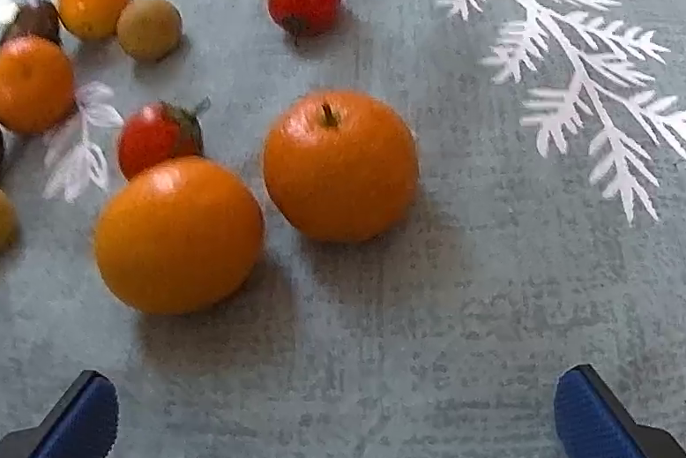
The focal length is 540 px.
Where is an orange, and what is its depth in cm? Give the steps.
Location: (341, 155)
Edge pixels: (263, 166), (417, 166)
Size in pixels = 417 - 263 = 154 px
Actual size ≈ 3.9 cm
Depth = focal length × actual size / size in pixels = 540 × 3.9 / 154 = 13.7 cm
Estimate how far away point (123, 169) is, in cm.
16.2
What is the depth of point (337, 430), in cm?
11.7
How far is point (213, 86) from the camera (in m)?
0.194
